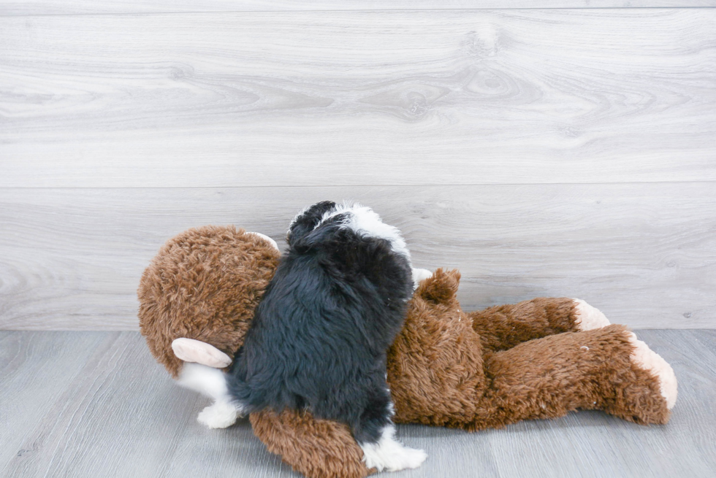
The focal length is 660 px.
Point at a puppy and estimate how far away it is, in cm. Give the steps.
Position in the image: (332, 328)
Endpoints: (338, 206), (367, 464)
Apparent span = √((367 - 338)² + (464 - 206)²) = 260 px
Physical span ≈ 25.0 cm
Depth = focal length × physical span / apparent span = 660 × 25.0 / 260 = 63.5 cm
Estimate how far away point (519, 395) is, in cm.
69.4
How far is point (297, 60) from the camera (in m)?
0.77
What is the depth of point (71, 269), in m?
0.87
